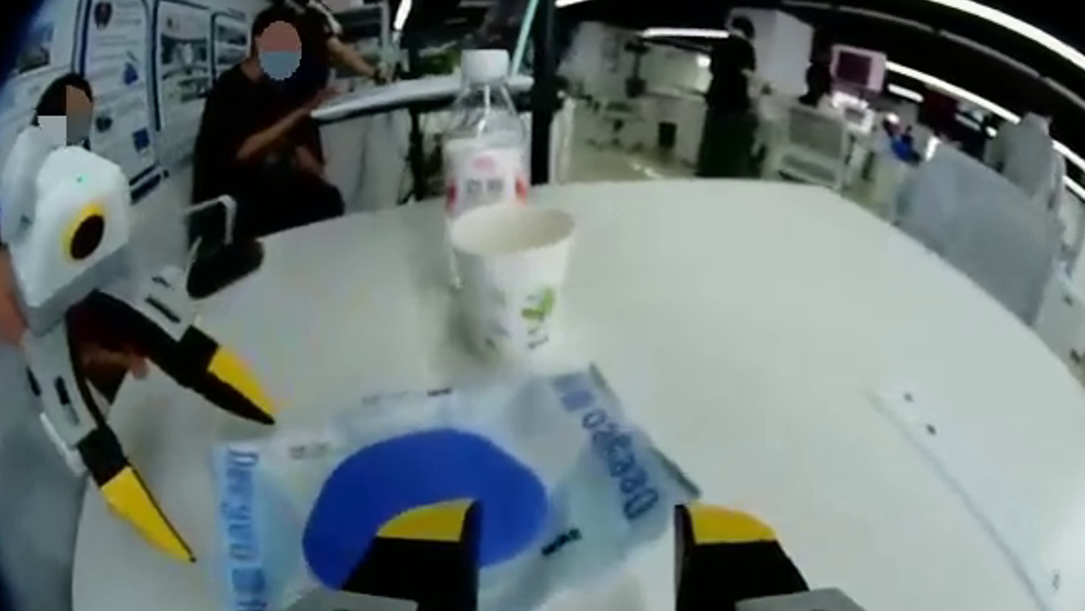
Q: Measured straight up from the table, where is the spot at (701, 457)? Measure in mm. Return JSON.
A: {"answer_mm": 0}
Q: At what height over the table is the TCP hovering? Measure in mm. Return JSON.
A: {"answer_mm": 45}
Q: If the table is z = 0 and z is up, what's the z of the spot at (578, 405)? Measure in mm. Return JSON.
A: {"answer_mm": 17}
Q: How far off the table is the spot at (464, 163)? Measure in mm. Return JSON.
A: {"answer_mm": 103}
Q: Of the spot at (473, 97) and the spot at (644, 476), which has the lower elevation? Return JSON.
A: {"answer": "spot at (644, 476)"}
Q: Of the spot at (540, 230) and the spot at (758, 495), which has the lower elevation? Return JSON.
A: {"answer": "spot at (758, 495)"}
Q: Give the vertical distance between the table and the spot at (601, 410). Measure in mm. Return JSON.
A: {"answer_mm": 17}
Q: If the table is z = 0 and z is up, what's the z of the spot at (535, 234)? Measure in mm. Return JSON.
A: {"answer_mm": 65}
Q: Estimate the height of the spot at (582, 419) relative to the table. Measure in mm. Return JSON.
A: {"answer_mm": 15}
